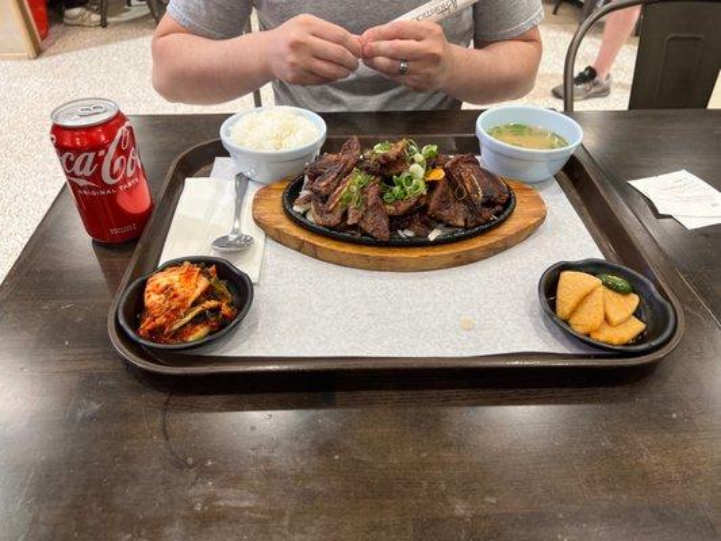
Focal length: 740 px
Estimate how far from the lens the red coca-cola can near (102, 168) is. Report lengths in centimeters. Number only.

53.3

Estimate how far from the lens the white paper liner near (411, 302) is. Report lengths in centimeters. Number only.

54.4

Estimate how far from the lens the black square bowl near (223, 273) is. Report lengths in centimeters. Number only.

53.0

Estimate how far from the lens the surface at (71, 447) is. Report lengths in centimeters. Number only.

44.2

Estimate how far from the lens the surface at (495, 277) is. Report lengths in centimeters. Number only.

56.7

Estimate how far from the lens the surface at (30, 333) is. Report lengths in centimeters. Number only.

50.6

